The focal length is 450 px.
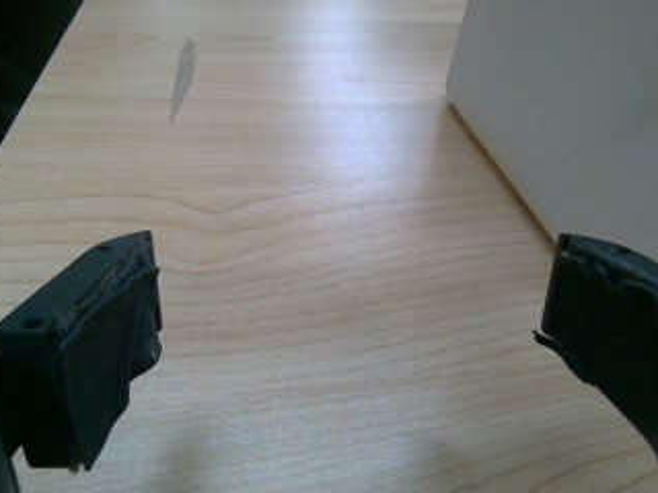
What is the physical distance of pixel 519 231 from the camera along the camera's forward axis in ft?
0.593

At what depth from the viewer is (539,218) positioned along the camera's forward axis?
0.587 ft

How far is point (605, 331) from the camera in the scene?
0.274 feet

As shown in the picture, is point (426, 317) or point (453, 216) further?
point (453, 216)

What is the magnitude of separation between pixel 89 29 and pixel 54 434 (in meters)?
0.282

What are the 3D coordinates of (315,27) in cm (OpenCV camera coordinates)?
(-0.9, -15.1, 30.5)

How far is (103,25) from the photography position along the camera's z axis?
0.272m

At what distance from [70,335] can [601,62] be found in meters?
0.161

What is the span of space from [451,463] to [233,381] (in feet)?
0.199

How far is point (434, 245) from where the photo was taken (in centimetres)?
16.9

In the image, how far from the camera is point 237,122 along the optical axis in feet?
0.695

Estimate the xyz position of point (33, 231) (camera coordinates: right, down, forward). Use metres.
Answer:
(-0.104, -0.005, 0.150)

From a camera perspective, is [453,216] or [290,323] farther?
[453,216]

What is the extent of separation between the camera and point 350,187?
187 mm

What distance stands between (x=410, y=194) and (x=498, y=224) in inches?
1.46

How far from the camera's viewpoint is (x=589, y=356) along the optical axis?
89 mm

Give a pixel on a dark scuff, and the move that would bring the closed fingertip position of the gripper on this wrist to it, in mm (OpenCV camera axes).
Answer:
(181,79), offset (-84, -97, 122)

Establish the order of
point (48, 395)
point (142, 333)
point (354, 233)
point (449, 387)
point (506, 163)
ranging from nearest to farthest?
point (48, 395)
point (142, 333)
point (449, 387)
point (354, 233)
point (506, 163)
